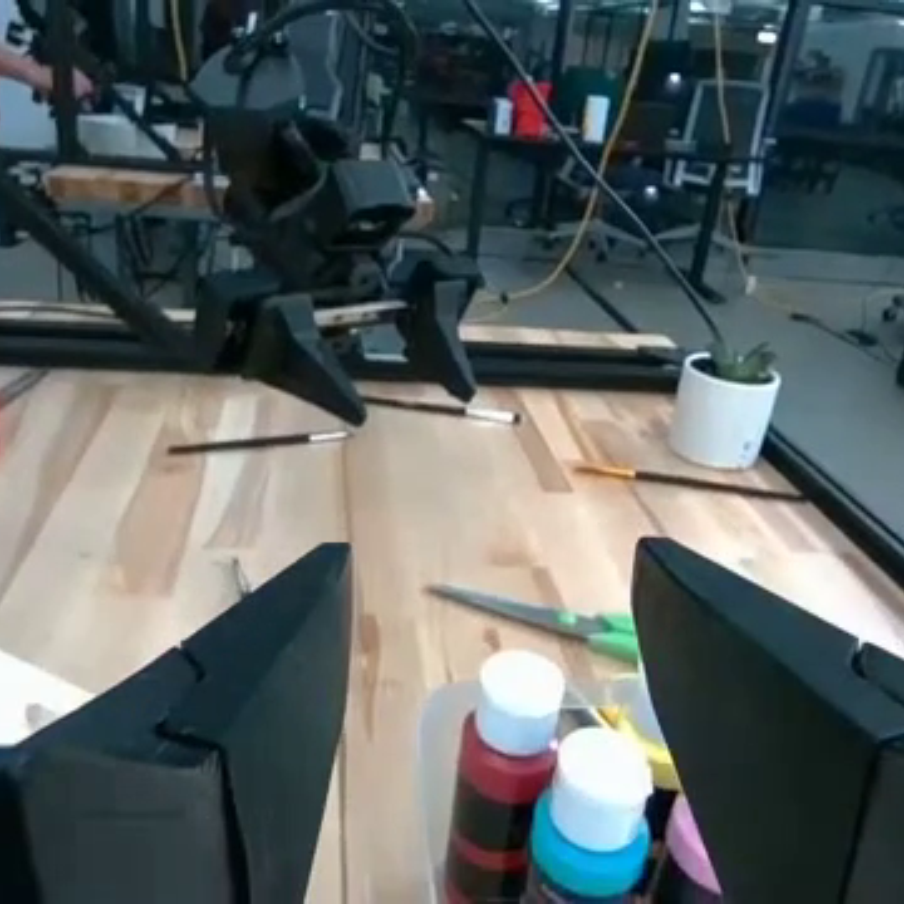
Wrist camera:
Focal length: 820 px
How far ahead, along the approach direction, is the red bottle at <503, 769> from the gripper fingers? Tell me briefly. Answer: About 10.6 cm, forward only.
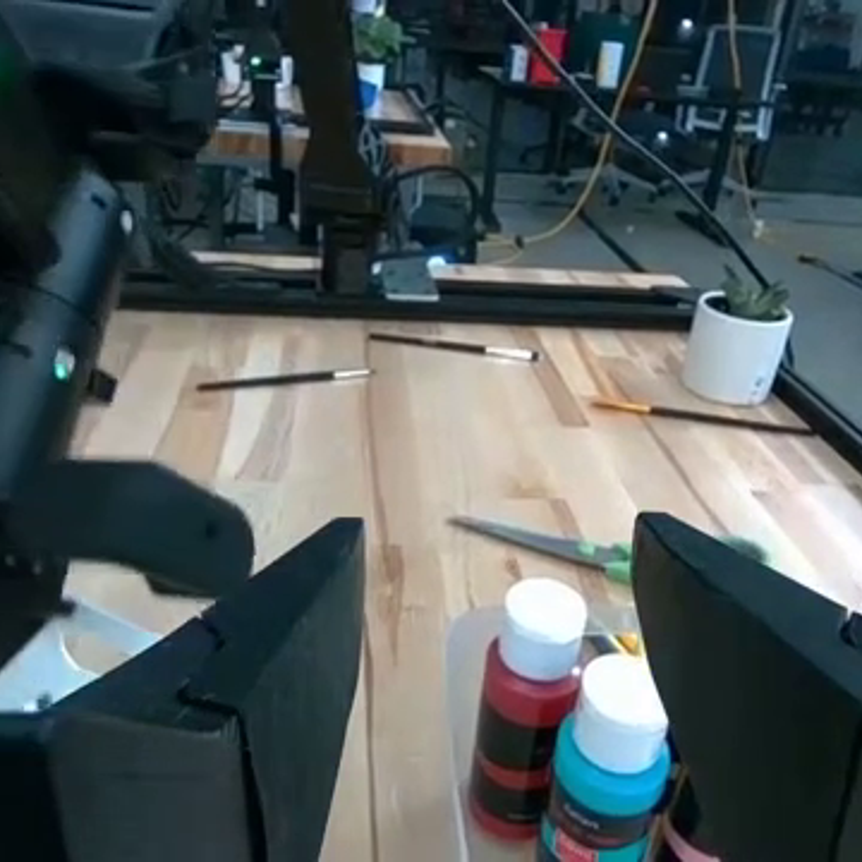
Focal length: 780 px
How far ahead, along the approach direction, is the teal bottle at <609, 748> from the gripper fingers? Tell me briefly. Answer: About 8.3 cm, forward only.
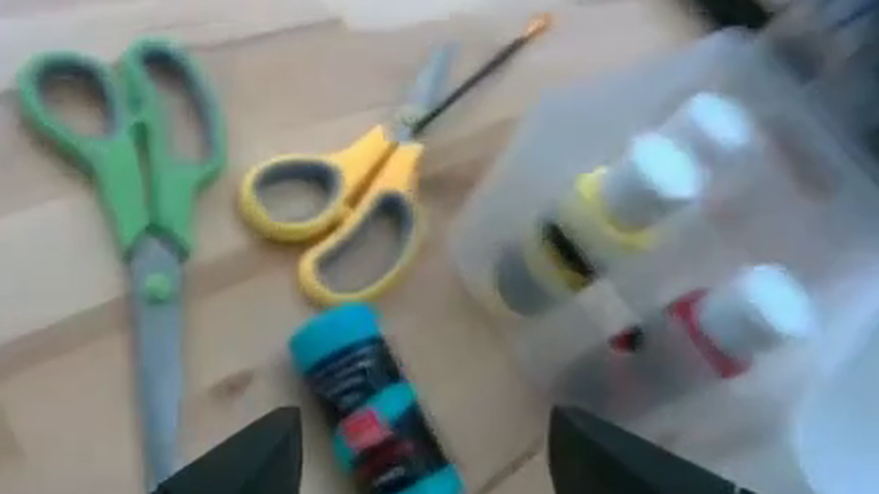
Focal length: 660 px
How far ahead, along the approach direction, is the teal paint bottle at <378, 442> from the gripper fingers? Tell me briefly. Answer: About 9.4 cm, forward only.
